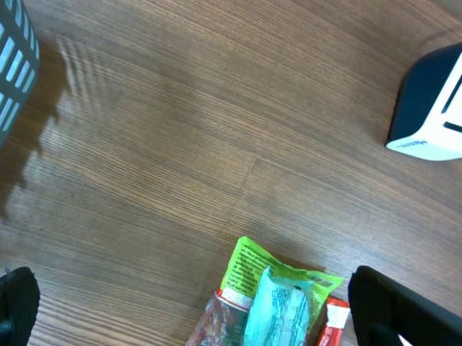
(1) Does the green packet lie closer than 0.11 m to the tips of the claw?
Solution: no
(2) Does the white barcode scanner lie closer than 0.7 m to the tips of the claw?
Solution: yes
